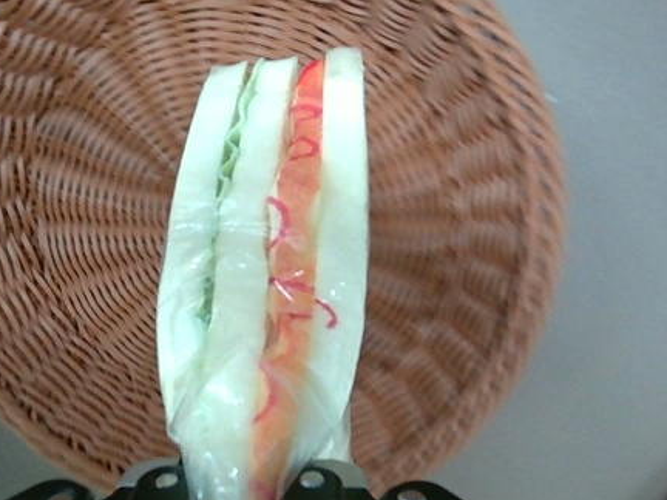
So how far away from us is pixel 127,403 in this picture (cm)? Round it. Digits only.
32
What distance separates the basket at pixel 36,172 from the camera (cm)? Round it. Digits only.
30
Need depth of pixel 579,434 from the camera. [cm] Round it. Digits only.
34
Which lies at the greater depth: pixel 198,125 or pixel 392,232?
pixel 392,232
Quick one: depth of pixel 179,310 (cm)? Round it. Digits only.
14
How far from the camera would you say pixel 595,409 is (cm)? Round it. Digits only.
33
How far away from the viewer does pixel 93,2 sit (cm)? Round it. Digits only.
26
